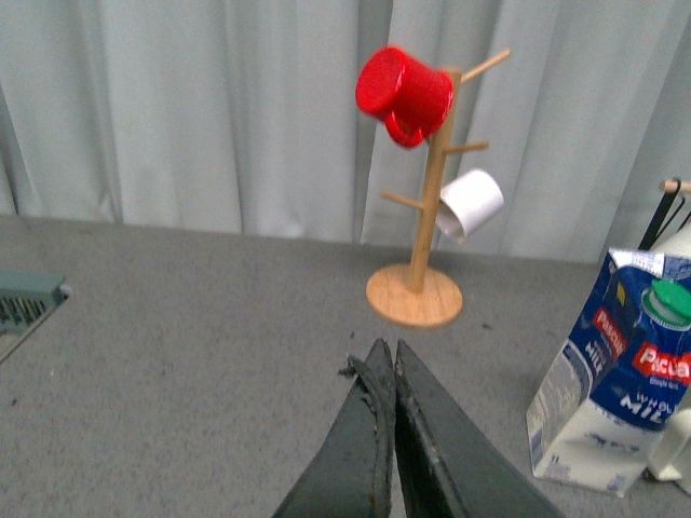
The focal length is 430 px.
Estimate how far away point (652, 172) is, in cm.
64.5
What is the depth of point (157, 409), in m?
0.420
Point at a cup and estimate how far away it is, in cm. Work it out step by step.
Position in the image: (469, 202)
Edges: (449, 184), (482, 223)
Span in pixels = √((482 − 449)² + (223 − 184)²) = 51 px
Real span ≈ 6.3 cm
Distance from the camera = focal length × real span / span in pixels = 430 × 6.3 / 51 = 53.1 cm
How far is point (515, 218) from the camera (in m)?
0.686
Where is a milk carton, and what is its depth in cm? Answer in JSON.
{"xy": [618, 378], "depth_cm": 29.8}
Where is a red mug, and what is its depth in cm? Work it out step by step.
Position in the image: (408, 94)
Edges: (359, 75), (443, 119)
Span in pixels = √((443 − 359)² + (119 − 75)²) = 95 px
Real span ≈ 9.4 cm
Distance from the camera = focal length × real span / span in pixels = 430 × 9.4 / 95 = 42.5 cm
